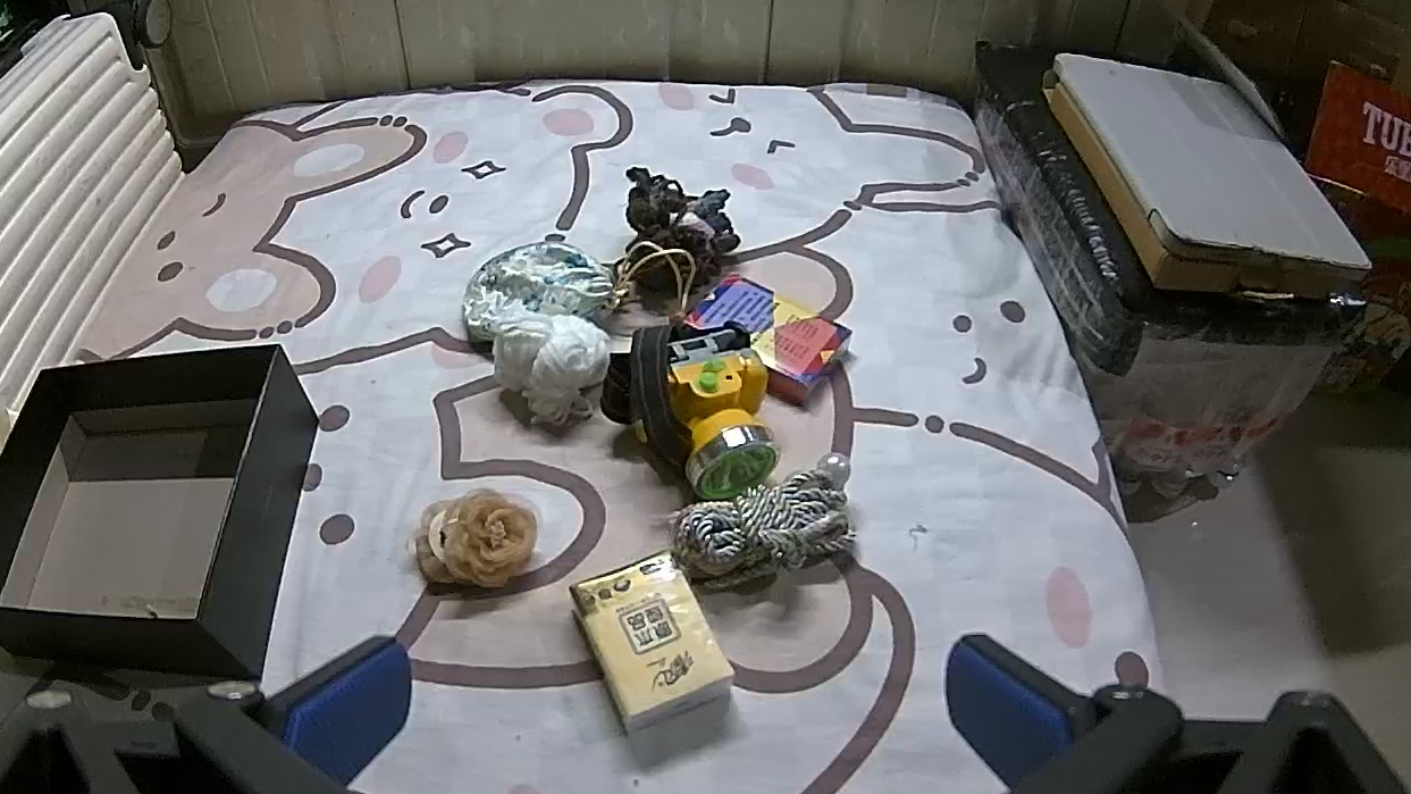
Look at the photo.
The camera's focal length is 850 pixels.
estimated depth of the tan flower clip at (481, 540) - 41.2 centimeters
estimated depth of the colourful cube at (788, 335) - 51.5 centimeters
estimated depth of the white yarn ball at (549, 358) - 46.4 centimeters
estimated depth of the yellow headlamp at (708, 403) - 44.2 centimeters
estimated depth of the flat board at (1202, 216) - 45.9 centimeters
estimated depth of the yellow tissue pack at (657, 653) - 37.8 centimeters
